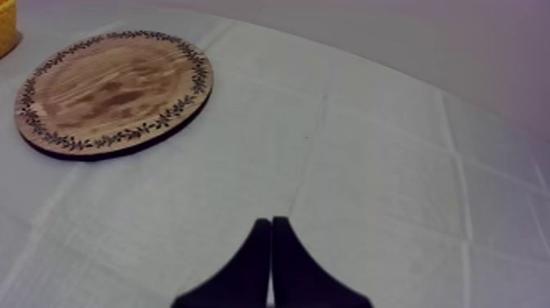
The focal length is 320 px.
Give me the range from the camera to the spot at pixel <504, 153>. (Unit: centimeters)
Around 49.3 cm.

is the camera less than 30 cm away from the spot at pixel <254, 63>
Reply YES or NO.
NO

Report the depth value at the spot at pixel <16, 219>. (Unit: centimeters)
22.6 cm or so.

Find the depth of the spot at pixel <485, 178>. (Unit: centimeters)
42.9 cm or so.

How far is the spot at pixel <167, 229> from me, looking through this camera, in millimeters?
271 mm.

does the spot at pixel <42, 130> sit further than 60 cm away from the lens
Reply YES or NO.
NO

